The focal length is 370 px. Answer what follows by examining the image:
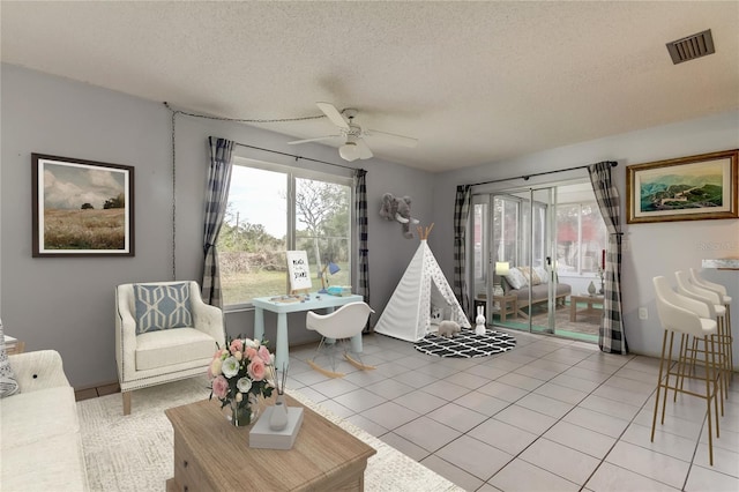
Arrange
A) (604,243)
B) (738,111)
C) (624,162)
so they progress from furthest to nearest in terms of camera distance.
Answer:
(604,243) > (624,162) > (738,111)

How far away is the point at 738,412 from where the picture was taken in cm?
269

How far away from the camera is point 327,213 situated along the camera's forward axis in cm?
489

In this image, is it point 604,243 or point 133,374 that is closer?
point 133,374

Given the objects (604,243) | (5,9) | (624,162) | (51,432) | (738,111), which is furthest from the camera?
(604,243)

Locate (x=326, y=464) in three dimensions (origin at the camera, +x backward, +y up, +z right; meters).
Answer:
(-1.36, -0.82, -0.16)

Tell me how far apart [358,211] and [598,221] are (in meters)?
3.37

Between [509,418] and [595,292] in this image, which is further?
[595,292]

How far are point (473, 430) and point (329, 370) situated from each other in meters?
1.61

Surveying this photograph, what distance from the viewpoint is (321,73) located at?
283cm

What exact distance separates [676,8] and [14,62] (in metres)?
4.41

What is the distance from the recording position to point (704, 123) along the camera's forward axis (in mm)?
3762

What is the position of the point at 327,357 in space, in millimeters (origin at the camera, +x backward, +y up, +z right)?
(-4043, -1233, -466)

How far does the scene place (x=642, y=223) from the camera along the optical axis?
4.16 meters

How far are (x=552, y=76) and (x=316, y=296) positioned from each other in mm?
3092

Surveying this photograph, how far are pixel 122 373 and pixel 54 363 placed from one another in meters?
0.53

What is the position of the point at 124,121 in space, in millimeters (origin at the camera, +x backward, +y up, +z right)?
(-3227, 1096, -2167)

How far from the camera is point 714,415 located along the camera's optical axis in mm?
2666

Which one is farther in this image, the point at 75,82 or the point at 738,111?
the point at 738,111

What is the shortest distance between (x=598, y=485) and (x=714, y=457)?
865mm

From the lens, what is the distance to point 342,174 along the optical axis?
16.3 ft

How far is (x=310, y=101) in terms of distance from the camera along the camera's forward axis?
3357 mm

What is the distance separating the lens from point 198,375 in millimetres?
3035
